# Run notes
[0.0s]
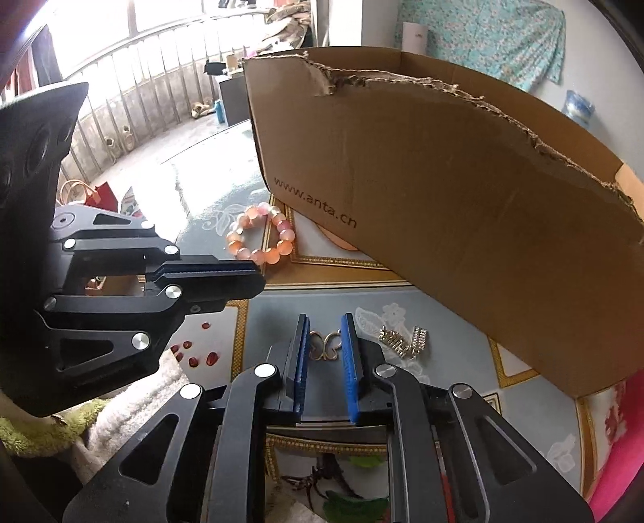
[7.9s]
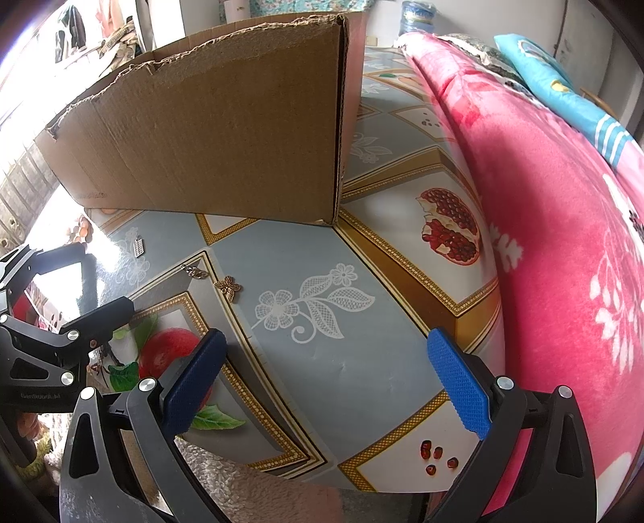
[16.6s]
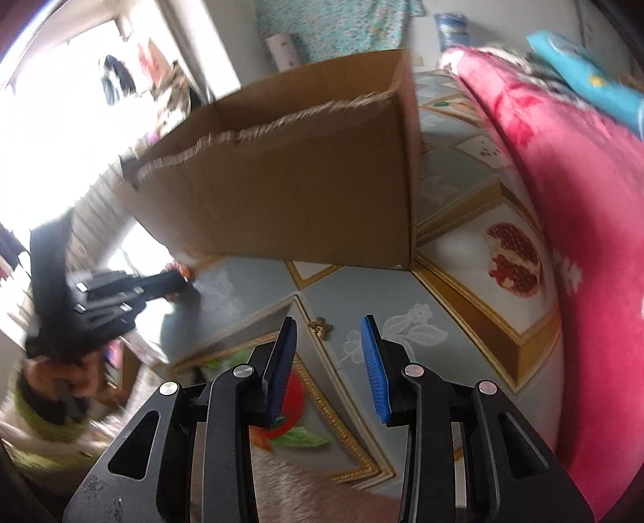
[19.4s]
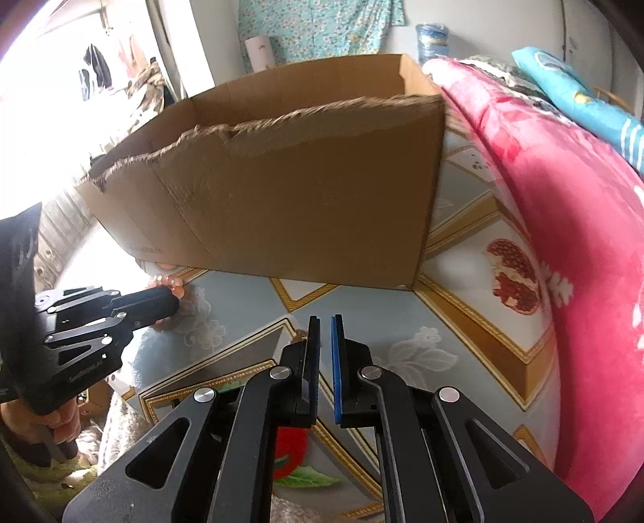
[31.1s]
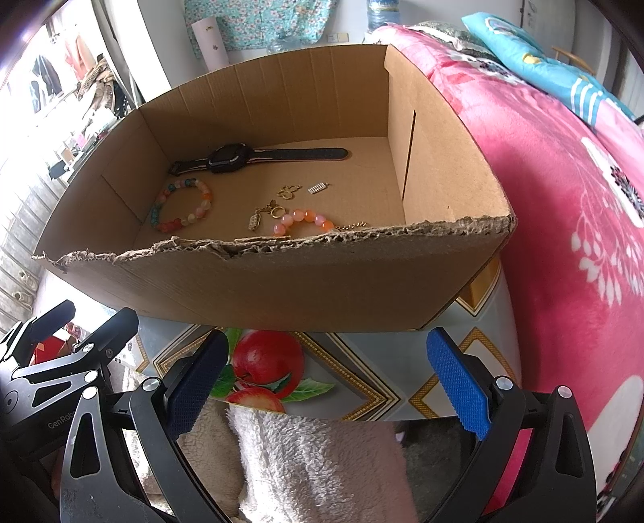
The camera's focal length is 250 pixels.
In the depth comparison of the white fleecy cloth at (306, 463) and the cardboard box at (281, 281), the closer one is the cardboard box.
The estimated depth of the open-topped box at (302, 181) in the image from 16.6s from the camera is 12 centimeters.
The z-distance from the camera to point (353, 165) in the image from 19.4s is 9 centimeters.
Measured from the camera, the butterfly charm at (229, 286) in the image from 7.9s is 13 centimeters away.
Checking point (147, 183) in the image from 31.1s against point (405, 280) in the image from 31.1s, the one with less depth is point (405, 280) in the image from 31.1s.
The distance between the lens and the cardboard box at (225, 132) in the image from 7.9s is 9 centimeters.
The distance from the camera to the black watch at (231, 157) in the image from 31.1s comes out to 24 centimeters.
